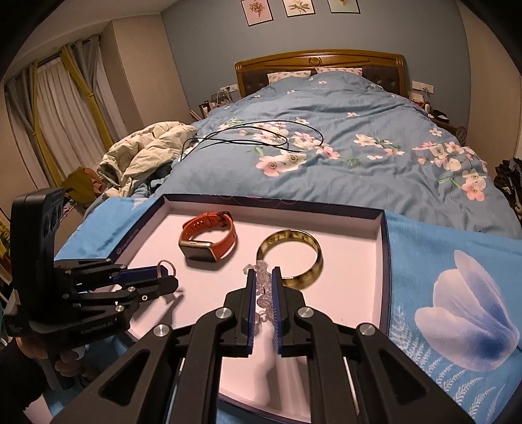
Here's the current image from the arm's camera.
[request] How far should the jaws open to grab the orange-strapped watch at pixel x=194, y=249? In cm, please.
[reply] 6.3 cm
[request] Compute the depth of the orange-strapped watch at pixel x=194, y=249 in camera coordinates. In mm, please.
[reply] 196 mm
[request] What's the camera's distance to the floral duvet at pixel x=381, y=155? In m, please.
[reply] 0.505 m
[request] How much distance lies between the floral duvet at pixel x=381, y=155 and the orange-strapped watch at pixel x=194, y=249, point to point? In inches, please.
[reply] 22.9 in
